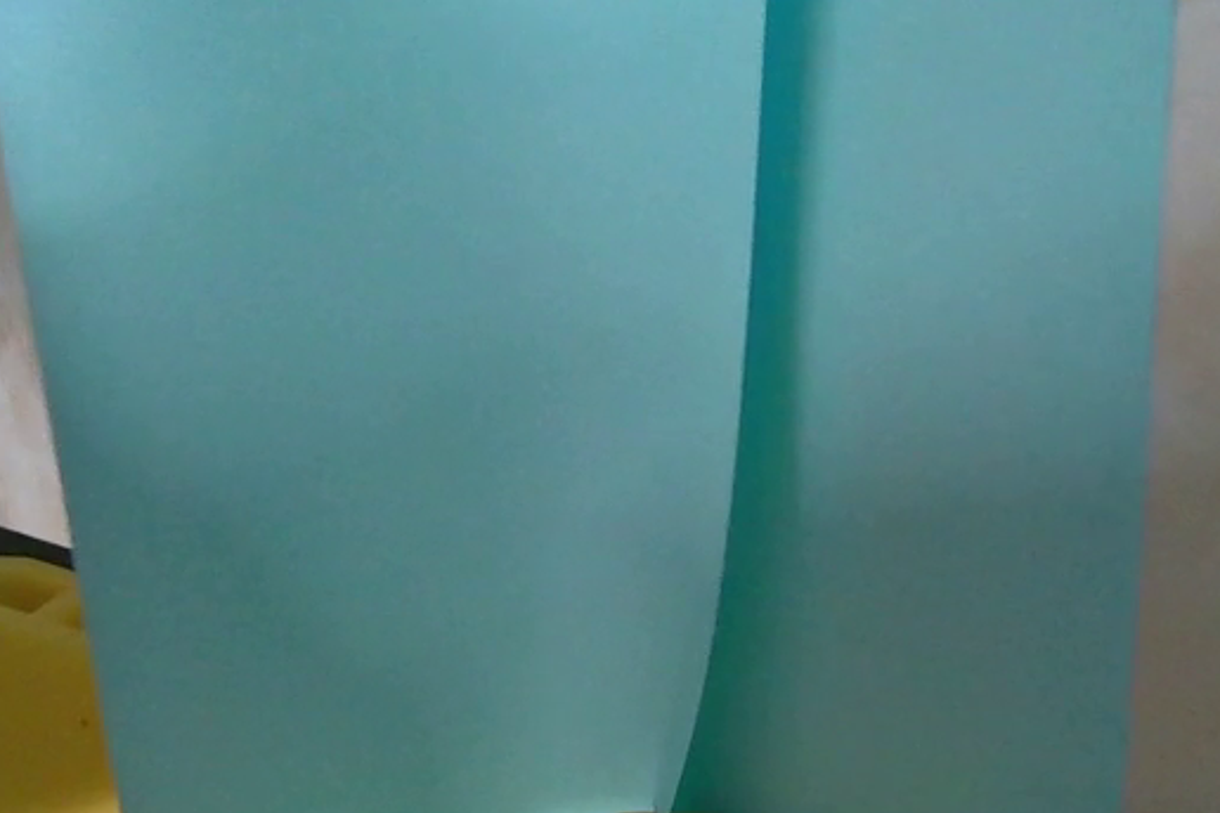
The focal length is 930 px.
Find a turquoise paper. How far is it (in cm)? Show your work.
Pixel: (913, 714)
Edge pixels: (744, 457), (1140, 486)
Size in the image = √((1140 - 744)² + (486 - 457)²) = 397 px
Actual size ≈ 3.2 cm
Distance from the camera = focal length · actual size / size in the image = 930 · 3.2 / 397 = 7.5 cm
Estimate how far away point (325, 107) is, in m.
0.09
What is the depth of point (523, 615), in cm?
9.7
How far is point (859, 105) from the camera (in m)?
0.07
